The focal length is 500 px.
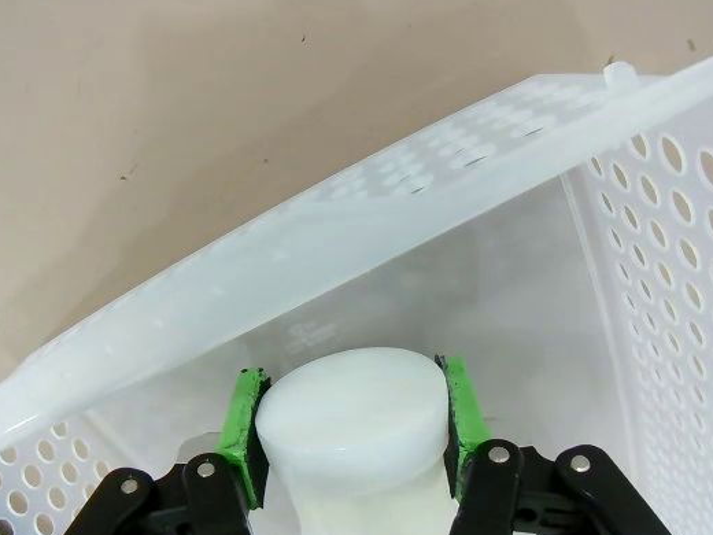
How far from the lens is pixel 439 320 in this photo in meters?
0.153

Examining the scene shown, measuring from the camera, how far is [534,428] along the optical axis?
0.179 m

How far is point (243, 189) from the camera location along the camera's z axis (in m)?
0.132

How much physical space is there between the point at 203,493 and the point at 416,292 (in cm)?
8.5

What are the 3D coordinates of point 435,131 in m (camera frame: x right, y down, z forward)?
(0.020, -0.034, 0.120)

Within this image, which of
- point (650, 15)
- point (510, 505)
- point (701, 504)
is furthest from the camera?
point (701, 504)

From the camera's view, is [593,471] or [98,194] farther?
[98,194]

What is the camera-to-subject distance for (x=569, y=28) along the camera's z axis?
11.7 cm

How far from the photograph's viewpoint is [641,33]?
11.8 cm

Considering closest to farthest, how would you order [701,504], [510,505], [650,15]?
[510,505] < [650,15] < [701,504]

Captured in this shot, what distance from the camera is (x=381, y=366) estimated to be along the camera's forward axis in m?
0.133

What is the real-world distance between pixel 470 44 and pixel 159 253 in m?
0.105

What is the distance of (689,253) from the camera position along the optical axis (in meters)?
0.095

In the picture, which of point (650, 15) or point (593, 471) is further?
point (650, 15)

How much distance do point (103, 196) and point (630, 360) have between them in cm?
18.7

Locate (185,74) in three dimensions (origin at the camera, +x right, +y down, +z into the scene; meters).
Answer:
(-0.044, -0.050, 0.117)

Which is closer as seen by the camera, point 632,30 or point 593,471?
point 593,471

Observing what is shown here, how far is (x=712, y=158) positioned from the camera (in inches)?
2.84

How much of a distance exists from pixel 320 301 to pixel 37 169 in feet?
0.312

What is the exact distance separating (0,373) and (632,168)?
21.8cm

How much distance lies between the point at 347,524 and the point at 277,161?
0.326ft

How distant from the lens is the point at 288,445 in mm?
117

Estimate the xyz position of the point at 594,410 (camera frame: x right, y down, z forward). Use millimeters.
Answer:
(96, 57, 178)
